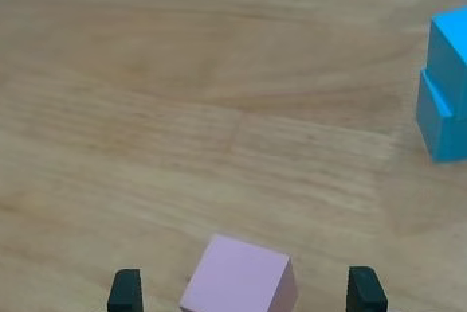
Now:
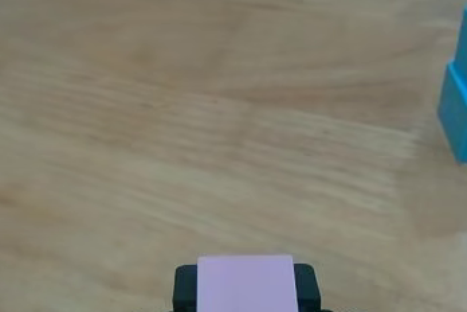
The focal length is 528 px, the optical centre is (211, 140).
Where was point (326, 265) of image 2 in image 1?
[308, 262]
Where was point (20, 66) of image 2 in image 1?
[24, 80]
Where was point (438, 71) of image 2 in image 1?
[415, 77]
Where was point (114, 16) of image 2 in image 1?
[112, 29]
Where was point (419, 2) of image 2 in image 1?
[402, 7]
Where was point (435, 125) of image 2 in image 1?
[413, 128]
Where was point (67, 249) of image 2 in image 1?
[69, 253]
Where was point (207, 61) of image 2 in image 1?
[199, 70]
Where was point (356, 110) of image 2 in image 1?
[339, 115]
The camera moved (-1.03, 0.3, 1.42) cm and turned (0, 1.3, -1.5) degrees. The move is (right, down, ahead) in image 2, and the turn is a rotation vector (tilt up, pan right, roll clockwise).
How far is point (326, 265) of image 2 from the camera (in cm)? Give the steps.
Same point in image 1: (308, 262)
Lens distortion: small
With the camera's turn undone = (308, 262) rotated by (0, -1.3, 1.5) degrees = (292, 264)
Parallax in x = 292 - 326 = -34 px
Pixels from centre = 292 - 211 = 81 px
Depth = (focal length * move right - pixels from centre * move ahead) / parallax = (528 * (-1.03) - 81 * 1.42) / (-34) = (-543.84 - 115.02) / (-34) = -658.86 / (-34) = 19.4 cm
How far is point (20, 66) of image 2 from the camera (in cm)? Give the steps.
Same point in image 1: (24, 80)
Lens distortion: small
With the camera's turn undone = (24, 80) rotated by (0, -1.3, 1.5) degrees = (12, 74)
Parallax in x = 12 - 20 = -8 px, too small to triangulate
Estimated depth ≈ 32.0 cm
